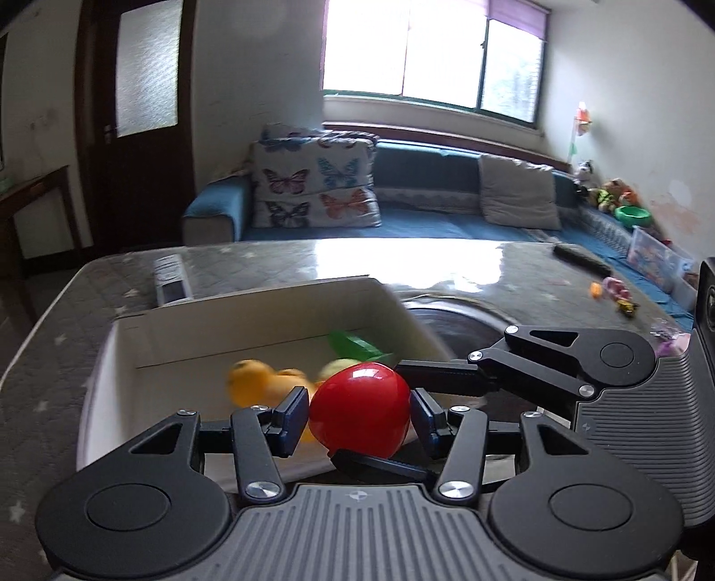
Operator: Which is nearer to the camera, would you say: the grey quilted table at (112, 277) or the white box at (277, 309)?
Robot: Comparing the grey quilted table at (112, 277) with the white box at (277, 309), the nearer to the camera is the white box.
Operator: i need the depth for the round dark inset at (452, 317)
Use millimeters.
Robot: In camera coordinates, the round dark inset at (452, 317) has a depth of 431 millimeters.
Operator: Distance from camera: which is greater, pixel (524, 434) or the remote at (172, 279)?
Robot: Of pixel (524, 434) and the remote at (172, 279), the more remote from the camera is the remote at (172, 279).
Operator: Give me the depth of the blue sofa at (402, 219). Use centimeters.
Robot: The camera is separated from the blue sofa at (402, 219) by 169.7 centimeters.
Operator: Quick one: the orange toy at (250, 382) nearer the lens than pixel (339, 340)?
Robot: Yes.
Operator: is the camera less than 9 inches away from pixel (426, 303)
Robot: No.
